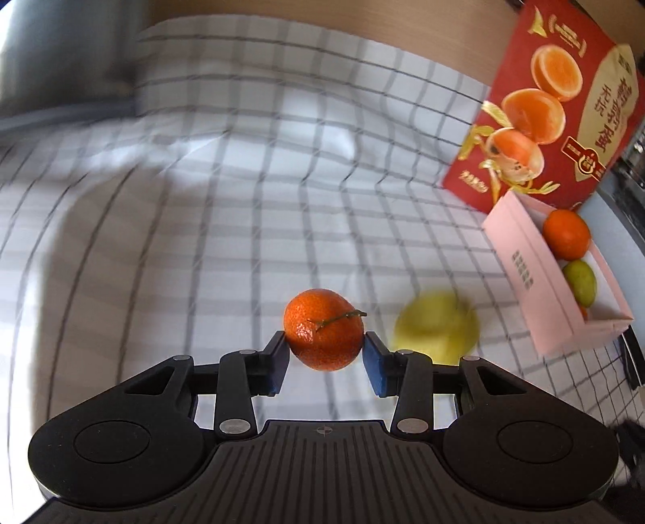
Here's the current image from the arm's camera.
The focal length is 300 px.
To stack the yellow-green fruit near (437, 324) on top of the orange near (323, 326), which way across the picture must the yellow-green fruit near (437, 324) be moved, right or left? left
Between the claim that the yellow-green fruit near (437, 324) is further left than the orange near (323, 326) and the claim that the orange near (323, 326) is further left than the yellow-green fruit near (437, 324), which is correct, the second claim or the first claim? the second claim
